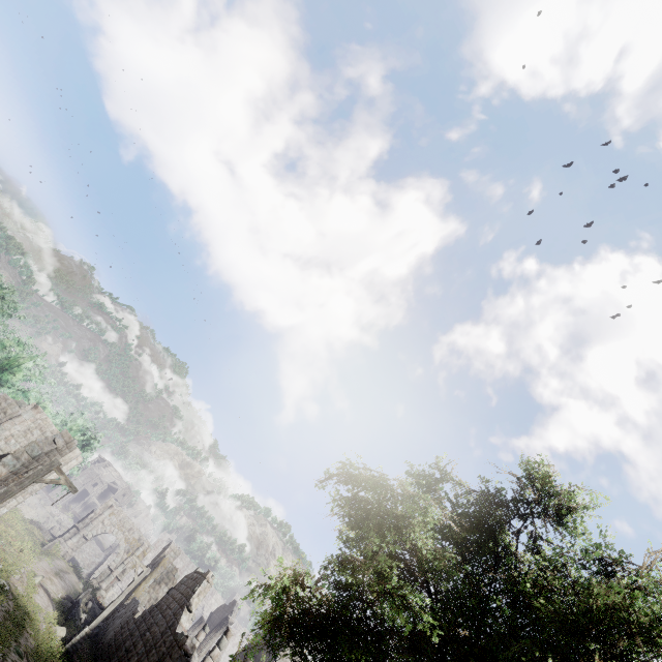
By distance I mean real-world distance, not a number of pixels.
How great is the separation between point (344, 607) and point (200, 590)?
16.5 m

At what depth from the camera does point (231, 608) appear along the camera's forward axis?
35.8 meters

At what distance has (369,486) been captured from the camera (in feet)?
27.1

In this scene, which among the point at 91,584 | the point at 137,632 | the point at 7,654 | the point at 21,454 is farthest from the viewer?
the point at 91,584

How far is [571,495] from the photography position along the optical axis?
9.76 m

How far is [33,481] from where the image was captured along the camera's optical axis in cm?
1218

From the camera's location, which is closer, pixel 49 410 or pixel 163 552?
pixel 163 552

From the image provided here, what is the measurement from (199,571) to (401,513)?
20.2m

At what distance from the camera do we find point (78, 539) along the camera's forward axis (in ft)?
116

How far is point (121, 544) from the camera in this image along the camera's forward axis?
36.7 metres

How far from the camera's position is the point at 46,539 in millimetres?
34625

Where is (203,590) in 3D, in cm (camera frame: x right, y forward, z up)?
(-739, 1916, -1500)

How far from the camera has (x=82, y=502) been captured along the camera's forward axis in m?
64.9

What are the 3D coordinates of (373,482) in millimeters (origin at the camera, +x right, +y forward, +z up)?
(1010, 7785, -3564)

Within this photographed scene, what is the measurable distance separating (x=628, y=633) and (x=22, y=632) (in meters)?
22.7

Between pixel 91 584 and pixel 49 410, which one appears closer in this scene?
pixel 91 584

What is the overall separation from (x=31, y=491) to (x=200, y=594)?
16.1 m

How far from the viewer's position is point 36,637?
15656mm

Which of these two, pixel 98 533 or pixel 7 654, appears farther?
pixel 98 533

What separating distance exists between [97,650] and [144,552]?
56.1ft

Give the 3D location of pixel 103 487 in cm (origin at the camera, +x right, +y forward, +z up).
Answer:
(-4716, 6875, -3255)

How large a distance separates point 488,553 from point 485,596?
100cm

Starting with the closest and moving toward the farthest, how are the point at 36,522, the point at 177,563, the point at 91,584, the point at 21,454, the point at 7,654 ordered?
1. the point at 7,654
2. the point at 21,454
3. the point at 91,584
4. the point at 36,522
5. the point at 177,563
